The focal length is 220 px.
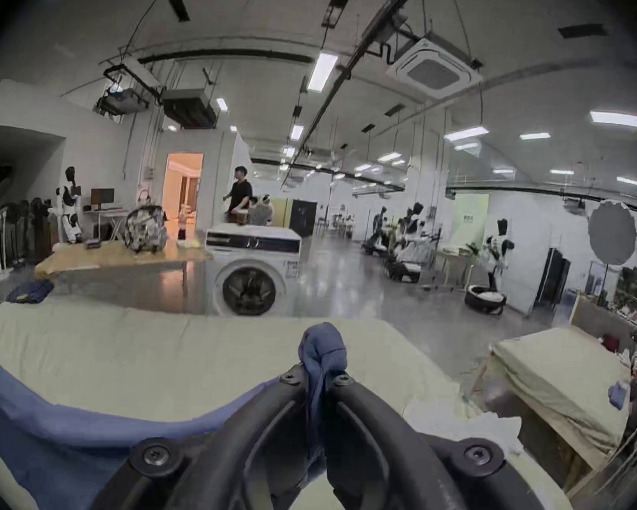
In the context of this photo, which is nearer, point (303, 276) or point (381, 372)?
point (381, 372)

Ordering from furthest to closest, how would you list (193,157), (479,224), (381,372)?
(193,157)
(479,224)
(381,372)

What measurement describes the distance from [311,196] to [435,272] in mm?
4834

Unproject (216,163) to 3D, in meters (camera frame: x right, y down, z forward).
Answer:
(-2.805, -2.571, 5.424)

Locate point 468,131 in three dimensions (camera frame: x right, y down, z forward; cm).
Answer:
(321.1, -271.7, 358.6)

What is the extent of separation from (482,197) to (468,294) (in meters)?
2.257

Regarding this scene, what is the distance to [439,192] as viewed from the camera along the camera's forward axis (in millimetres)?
6033

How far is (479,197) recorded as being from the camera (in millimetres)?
3926

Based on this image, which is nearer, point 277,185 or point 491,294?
point 491,294

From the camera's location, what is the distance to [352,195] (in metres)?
7.712

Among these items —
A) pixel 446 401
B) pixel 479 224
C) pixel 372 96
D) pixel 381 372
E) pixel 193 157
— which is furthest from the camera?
pixel 372 96

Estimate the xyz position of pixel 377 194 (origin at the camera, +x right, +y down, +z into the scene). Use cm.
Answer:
(212.3, -219.5, 763.5)

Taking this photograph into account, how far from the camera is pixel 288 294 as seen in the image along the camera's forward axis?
4.624 ft

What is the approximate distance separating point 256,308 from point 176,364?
36.25 inches

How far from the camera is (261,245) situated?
1290mm

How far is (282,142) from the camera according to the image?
24.907ft

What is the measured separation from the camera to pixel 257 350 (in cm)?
64.2

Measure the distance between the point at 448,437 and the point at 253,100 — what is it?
351.77 inches

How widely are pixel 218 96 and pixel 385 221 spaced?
7.209 m

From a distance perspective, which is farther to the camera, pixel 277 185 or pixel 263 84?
pixel 277 185

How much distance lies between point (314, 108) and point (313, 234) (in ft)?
15.865

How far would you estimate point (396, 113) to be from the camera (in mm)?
6830

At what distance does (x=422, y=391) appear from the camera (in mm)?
526
